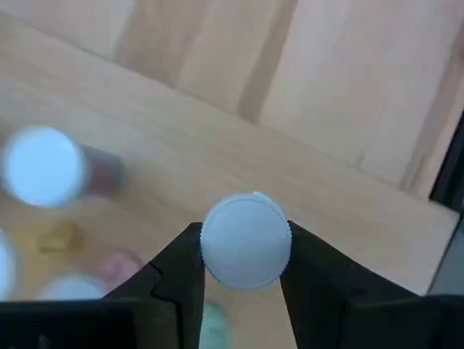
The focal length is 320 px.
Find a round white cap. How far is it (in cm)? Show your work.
Location: (72, 287)
Endpoints: (46, 287), (100, 287)
Apparent size = 100 - 46 = 54 px
Real size ≈ 1.9 cm
Depth = focal length · real size / apparent size = 320 · 1.9 / 54 = 11.3 cm
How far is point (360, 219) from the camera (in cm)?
16.7
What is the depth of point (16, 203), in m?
0.162
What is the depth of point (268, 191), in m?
0.167
